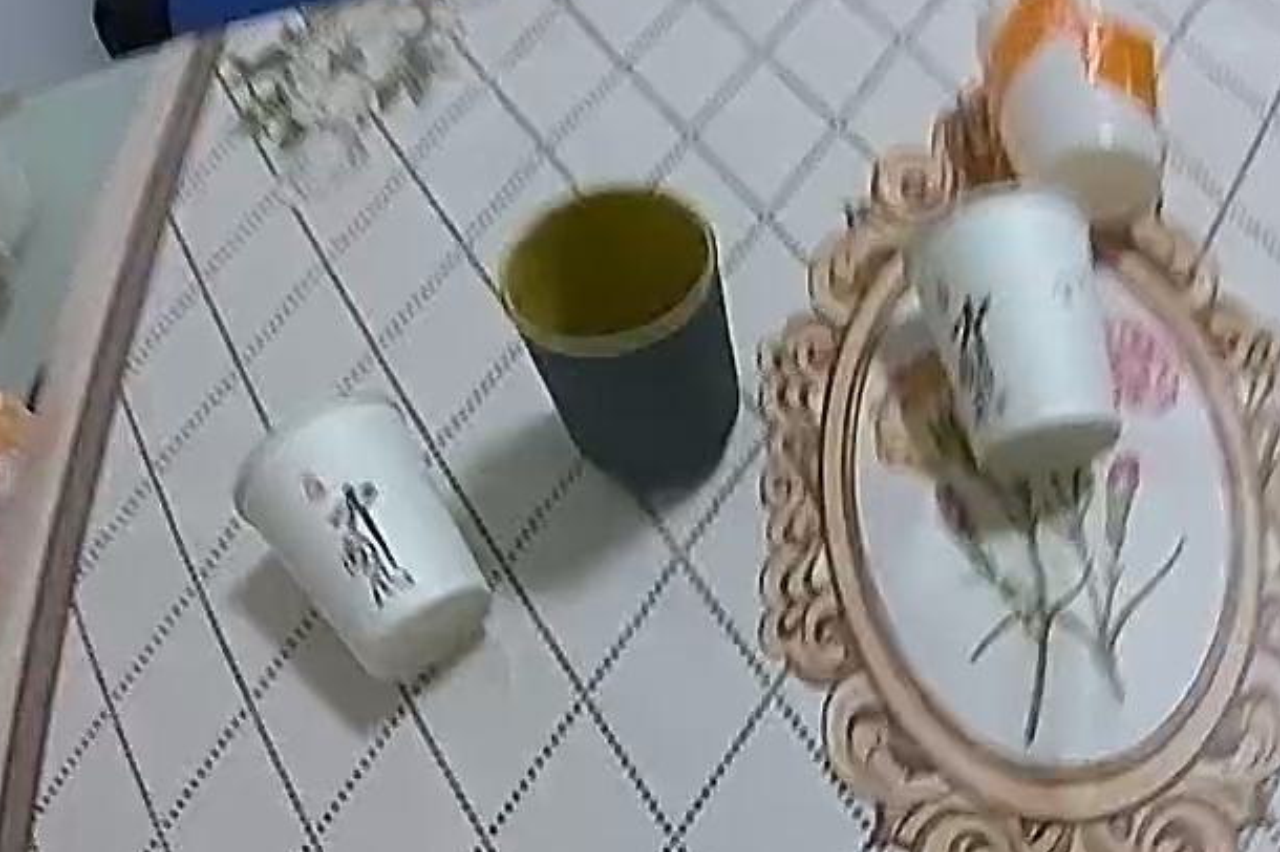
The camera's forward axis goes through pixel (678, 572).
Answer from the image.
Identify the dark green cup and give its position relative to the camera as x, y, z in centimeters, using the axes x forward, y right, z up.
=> (42.8, -2.9, 10.2)
